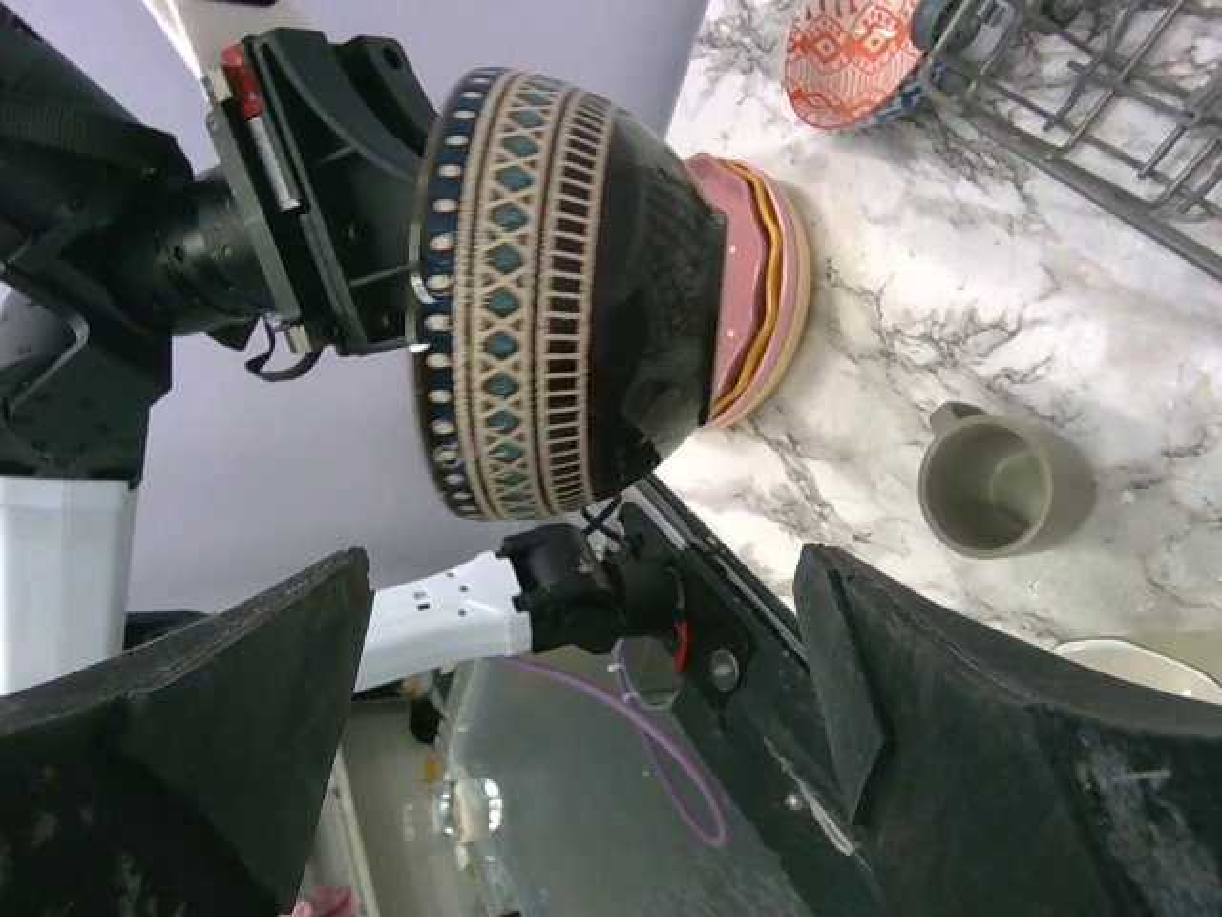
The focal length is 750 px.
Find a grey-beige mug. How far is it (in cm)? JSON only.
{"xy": [1007, 486], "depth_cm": 38.2}
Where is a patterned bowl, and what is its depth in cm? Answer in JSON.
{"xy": [566, 253], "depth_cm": 14.5}
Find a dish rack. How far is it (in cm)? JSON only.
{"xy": [1096, 90], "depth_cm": 36.2}
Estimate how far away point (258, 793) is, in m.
0.102
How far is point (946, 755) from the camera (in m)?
0.087
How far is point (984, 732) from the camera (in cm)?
7.7
